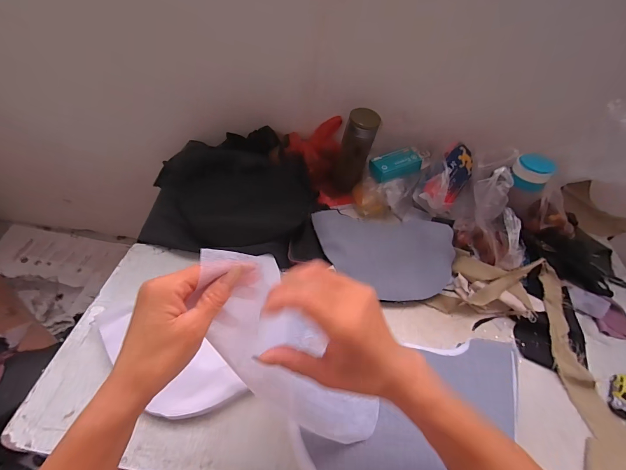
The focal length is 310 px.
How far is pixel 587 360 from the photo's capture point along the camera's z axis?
51.1 centimetres

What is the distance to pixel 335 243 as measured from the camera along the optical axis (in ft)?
1.96

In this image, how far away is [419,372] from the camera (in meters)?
0.26

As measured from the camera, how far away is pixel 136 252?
1.921 feet

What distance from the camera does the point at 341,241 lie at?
59.9cm

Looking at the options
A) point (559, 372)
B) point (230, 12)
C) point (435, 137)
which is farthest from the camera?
point (230, 12)

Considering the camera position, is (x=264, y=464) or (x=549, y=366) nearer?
(x=264, y=464)

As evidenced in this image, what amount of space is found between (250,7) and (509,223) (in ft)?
3.98

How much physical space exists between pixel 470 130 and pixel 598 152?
22.7 centimetres

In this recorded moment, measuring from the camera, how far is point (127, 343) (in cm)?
22.6

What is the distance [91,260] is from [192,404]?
3.003ft

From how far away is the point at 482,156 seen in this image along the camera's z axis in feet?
2.03

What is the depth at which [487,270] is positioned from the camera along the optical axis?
1.874 ft

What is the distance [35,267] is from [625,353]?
1539mm

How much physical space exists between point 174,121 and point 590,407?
5.535ft

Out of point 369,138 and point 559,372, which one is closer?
point 559,372

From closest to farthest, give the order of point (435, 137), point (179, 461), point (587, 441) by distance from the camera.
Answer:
point (179, 461), point (587, 441), point (435, 137)

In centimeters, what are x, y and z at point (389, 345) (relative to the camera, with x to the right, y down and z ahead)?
(6.0, 8.6, 24.4)

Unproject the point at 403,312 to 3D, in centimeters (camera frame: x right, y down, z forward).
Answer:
(15.9, 13.6, 54.9)

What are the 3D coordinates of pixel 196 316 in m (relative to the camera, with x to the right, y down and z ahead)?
(-0.087, 0.061, 0.234)

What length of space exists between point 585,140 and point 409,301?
0.42 meters

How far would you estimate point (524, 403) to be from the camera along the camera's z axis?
46.7 cm

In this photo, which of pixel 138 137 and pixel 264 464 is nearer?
pixel 264 464
